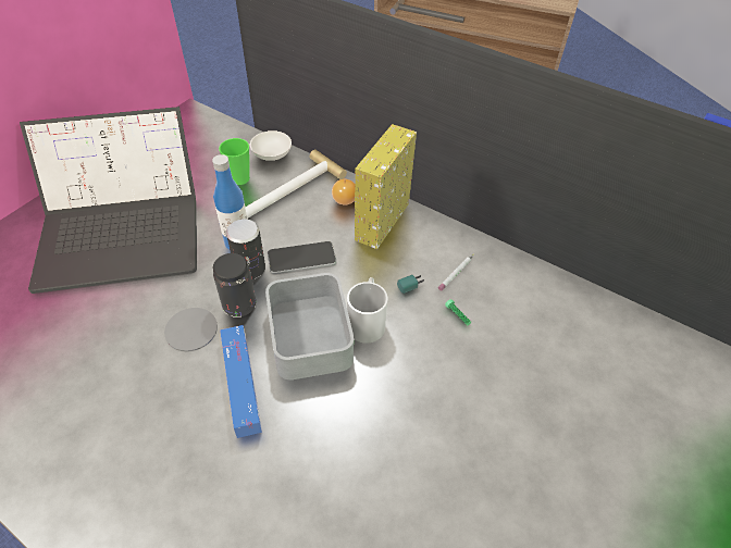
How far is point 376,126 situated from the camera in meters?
1.657

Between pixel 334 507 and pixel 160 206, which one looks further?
pixel 160 206

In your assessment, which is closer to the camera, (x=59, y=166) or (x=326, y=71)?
(x=59, y=166)

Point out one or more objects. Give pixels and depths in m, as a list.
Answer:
- coaster (190, 329): 1.126 m
- mug (367, 302): 1.142 m
- charger (408, 283): 1.190 m
- phone (301, 258): 1.249 m

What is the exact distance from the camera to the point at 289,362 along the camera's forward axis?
3.343ft

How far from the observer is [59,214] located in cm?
131.3

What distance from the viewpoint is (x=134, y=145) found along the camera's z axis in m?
1.295

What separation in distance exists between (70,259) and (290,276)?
47.9cm

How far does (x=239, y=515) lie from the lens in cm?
90.7

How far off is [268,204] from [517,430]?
0.739 metres

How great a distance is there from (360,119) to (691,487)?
3.960ft

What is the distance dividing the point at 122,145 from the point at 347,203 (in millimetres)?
527

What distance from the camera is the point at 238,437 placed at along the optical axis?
988mm

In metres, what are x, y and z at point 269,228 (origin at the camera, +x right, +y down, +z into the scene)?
(-0.222, -0.103, 1.315)

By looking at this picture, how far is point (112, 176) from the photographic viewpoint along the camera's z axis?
51.53 inches

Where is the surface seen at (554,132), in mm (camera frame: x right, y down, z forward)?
(437, -330, 1348)

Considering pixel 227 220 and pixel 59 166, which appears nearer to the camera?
pixel 227 220

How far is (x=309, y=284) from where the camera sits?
114.9 cm
